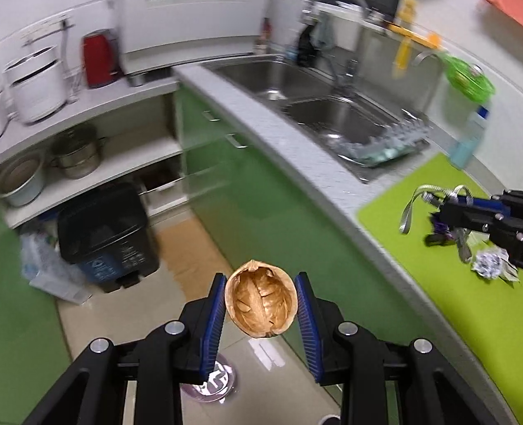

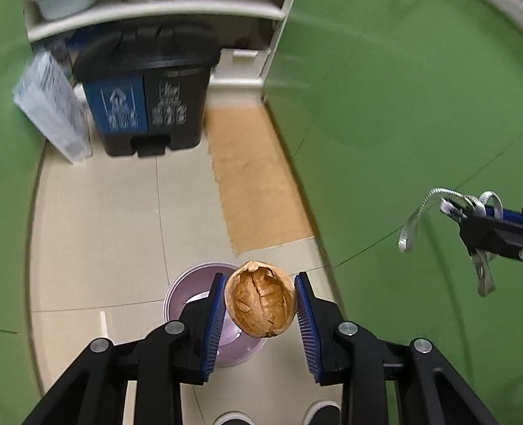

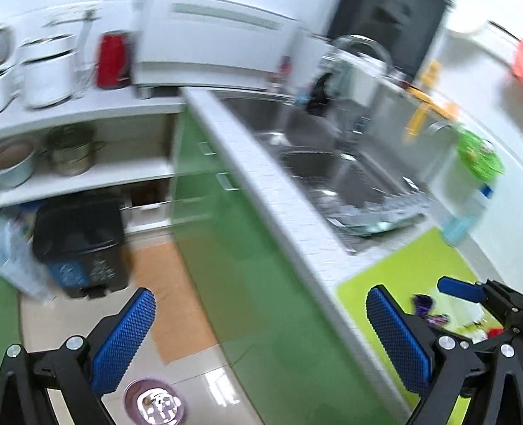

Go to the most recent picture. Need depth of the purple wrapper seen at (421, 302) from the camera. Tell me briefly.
Estimated at 372 mm.
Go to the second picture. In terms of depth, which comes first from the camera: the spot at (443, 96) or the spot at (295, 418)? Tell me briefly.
Looks like the spot at (443, 96).
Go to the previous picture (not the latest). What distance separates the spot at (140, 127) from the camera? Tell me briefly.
683 mm, roughly.
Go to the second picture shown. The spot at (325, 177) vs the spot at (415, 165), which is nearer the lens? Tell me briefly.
The spot at (415, 165) is nearer the lens.
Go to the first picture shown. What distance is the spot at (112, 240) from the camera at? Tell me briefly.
Close to 827 mm.
